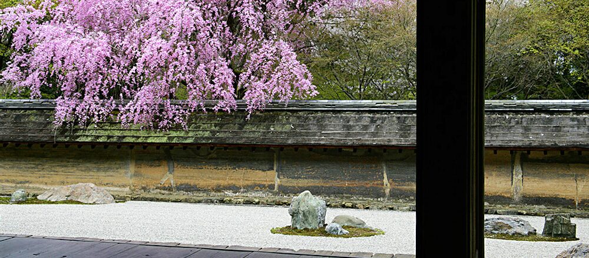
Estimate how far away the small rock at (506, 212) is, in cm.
868.8
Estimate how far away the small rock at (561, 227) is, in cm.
674.2
